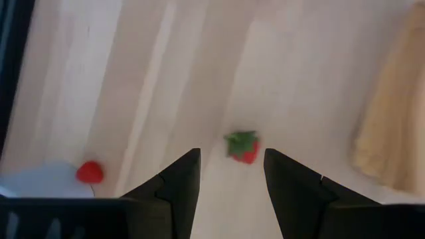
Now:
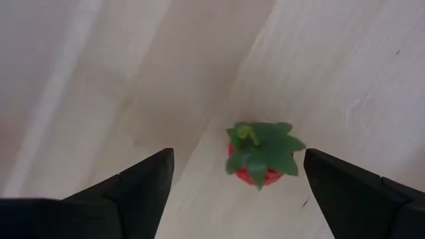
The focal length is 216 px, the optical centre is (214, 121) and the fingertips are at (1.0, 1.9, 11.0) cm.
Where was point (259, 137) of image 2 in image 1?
[240, 136]
